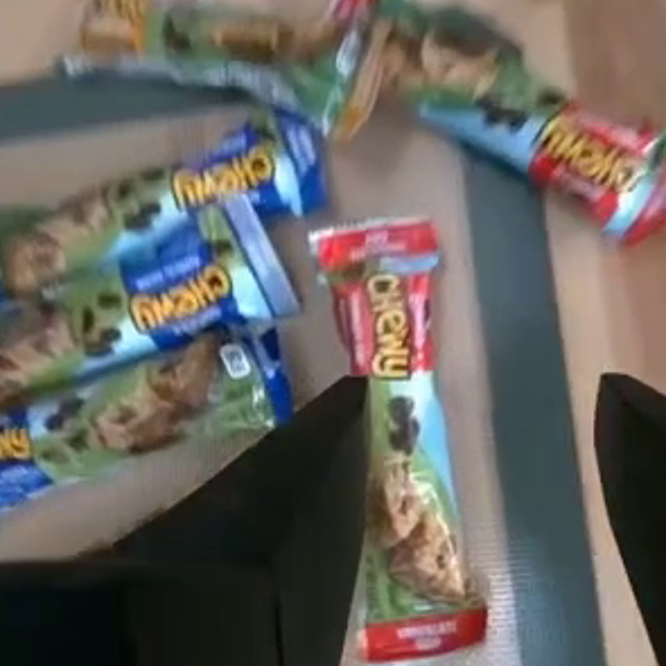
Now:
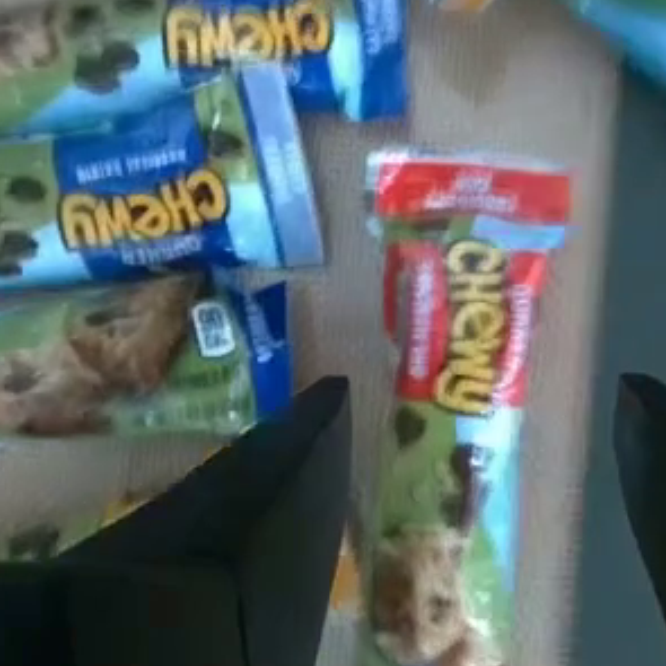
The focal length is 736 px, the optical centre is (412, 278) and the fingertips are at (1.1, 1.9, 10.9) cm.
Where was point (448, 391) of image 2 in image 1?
[380, 367]
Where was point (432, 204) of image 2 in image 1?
[353, 257]
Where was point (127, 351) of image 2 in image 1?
[186, 385]
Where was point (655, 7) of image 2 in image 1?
[462, 108]
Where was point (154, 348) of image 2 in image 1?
[202, 380]
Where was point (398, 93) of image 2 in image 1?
[323, 193]
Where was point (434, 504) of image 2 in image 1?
[385, 439]
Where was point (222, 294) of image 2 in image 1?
[237, 339]
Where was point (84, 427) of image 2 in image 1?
[169, 439]
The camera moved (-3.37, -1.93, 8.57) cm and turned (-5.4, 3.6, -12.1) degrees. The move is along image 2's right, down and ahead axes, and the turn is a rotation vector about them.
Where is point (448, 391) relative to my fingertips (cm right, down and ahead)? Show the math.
Match in image 1: (380, 367)
Lens distortion: small
Without the rotation = (380, 367) rotated by (5.4, -3.6, 12.1) degrees = (323, 284)
Shift in x = 323 - 448 = -125 px
Pixels from centre = 323 - 412 = -89 px
Depth = (focal length × move right - pixels from centre × move ahead) / shift = (736 × (-3.37) - (-89) × 8.57) / (-125) = (-2480.32 - (-762.73)) / (-125) = -1717.59 / (-125) = 13.7 cm
Right of the camera = (x - centre x) × depth / focal length = (448 - 412) × 13.7 / 736 = 0.7 cm
Down from the camera = (y - centre y) × depth / focal length = (391 - 278) × 13.7 / 736 = 2.1 cm
Offset = (right, down, depth) - fingertips = (0.7, 2.1, 13.7) - (1.1, 1.9, 10.9) = (-0.4, 0.2, 2.8) cm
Between the fingers? no
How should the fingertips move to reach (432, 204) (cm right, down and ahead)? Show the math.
Match in image 1: (353, 257)
Lens distortion: small
Without the rotation = (353, 257) rotated by (5.4, -3.6, 12.1) degrees = (319, 170)
Shift in x = 319 - 432 = -113 px
Pixels from centre = 319 - 412 = -93 px
Depth = (focal length × move right - pixels from centre × move ahead) / shift = (736 × (-3.37) - (-93) × 8.57) / (-113) = (-2480.32 - (-797.01)) / (-113) = -1683.31 / (-113) = 14.9 cm
Right of the camera = (x - centre x) × depth / focal length = (432 - 412) × 14.9 / 736 = 0.4 cm
Down from the camera = (y - centre y) × depth / focal length = (204 - 278) × 14.9 / 736 = -1.5 cm
Offset = (right, down, depth) - fingertips = (0.4, -1.5, 14.9) - (1.1, 1.9, 10.9) = (-0.7, -3.4, 4.0) cm
Between the fingers? no
